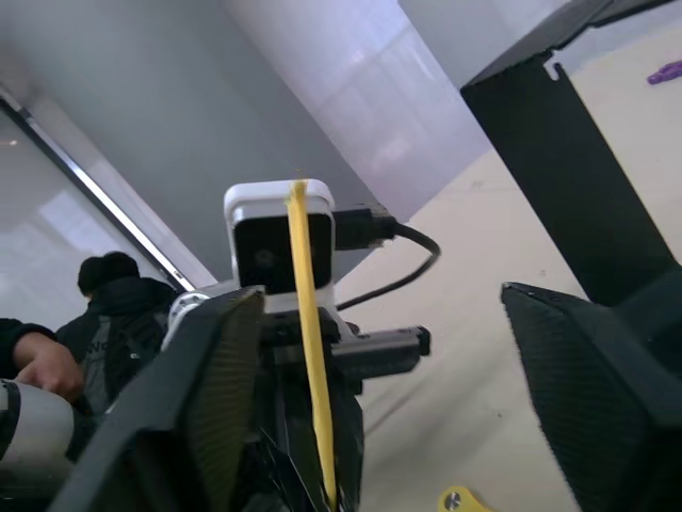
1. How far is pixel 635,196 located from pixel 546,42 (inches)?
4.7in.
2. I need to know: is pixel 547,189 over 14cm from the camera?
Yep.
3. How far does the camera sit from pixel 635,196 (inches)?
8.6in.
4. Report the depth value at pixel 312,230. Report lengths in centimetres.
17.7cm.
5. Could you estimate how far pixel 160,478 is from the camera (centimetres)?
6.1cm.
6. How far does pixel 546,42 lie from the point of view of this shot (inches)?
5.6in.
